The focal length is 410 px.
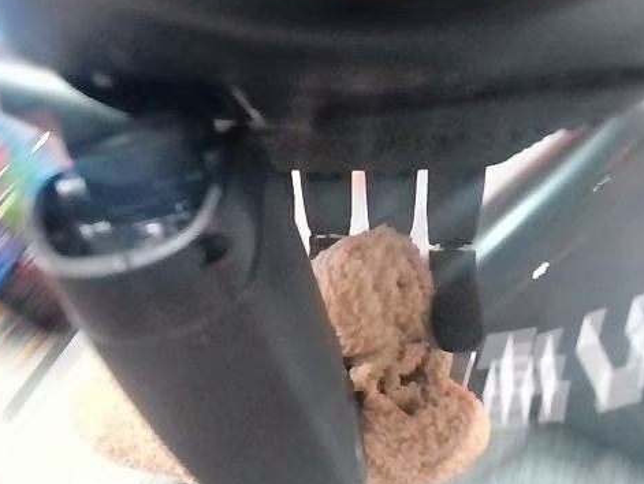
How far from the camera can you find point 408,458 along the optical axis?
0.087 meters

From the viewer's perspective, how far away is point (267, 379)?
0.211 feet

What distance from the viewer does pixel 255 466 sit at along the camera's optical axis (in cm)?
7.3

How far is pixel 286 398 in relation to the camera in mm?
66

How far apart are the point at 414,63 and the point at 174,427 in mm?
65

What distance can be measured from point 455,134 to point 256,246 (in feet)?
0.109

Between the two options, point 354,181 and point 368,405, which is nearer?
point 368,405

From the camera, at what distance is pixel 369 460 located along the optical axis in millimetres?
85

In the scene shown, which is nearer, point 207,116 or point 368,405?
point 207,116

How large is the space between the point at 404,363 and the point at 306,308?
3.3 cm

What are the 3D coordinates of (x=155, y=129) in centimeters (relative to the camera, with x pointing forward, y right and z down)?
(5.3, -2.0, -1.3)

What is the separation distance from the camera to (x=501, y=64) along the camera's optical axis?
4.9cm

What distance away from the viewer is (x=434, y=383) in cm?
9.1

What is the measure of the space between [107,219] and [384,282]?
0.054 m

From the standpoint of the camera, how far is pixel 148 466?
0.111 metres

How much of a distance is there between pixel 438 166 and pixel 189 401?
5.6 cm

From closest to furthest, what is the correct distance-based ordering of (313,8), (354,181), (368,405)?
1. (313,8)
2. (368,405)
3. (354,181)

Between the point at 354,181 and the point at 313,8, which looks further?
the point at 354,181

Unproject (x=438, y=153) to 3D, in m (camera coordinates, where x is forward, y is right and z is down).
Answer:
(0.066, 0.019, -0.014)

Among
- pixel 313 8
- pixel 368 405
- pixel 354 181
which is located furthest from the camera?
pixel 354 181

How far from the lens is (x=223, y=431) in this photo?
0.225 feet

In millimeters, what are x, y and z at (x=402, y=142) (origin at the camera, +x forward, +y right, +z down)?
(63, 12, -15)

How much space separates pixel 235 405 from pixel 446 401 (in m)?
0.051
